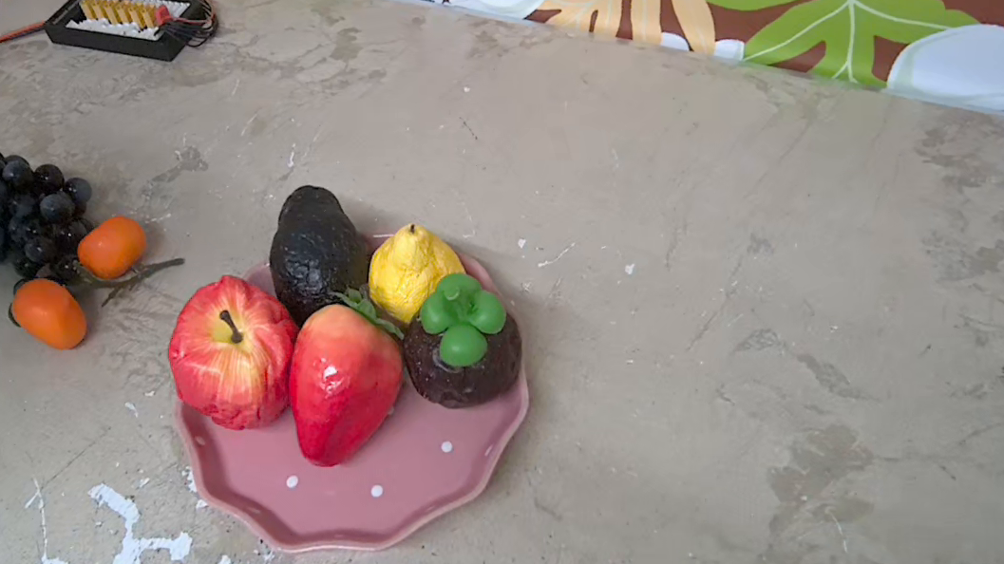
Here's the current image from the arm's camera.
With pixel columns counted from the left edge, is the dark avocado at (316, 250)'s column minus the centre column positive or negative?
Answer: Negative
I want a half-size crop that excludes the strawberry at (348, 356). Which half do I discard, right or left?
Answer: Left
